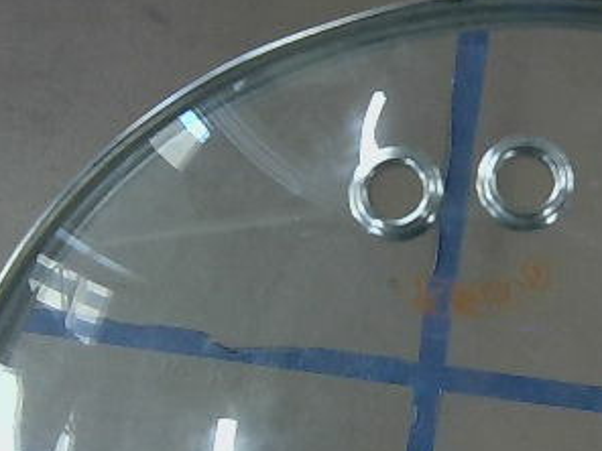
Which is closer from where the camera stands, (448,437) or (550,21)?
(550,21)

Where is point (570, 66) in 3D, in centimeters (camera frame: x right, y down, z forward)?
(8.1, -4.8, 27.8)

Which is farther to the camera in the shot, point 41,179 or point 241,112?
point 41,179

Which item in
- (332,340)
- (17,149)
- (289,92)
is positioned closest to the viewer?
(289,92)

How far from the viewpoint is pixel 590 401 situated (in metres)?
0.324

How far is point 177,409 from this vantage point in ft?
1.014

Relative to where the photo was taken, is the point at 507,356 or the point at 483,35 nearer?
the point at 483,35

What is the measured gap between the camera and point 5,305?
207mm

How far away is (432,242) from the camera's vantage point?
1.005 feet

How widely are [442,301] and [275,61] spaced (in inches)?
5.48

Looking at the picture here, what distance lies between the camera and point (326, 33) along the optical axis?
200 mm

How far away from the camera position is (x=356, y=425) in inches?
12.99

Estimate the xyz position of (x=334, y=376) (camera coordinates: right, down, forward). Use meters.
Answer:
(0.011, 0.052, 0.324)

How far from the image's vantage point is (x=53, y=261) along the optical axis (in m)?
0.215

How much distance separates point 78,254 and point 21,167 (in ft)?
0.477

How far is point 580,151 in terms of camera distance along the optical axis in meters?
0.287

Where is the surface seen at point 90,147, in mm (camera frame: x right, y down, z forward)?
(-74, -27, 352)

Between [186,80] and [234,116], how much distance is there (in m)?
0.115

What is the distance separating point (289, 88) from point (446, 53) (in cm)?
8.0

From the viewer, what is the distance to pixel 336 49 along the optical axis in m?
0.202

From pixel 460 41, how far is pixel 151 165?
11.0cm

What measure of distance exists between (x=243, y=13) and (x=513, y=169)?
108 millimetres

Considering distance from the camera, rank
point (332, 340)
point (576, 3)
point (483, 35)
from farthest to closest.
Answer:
point (332, 340)
point (483, 35)
point (576, 3)
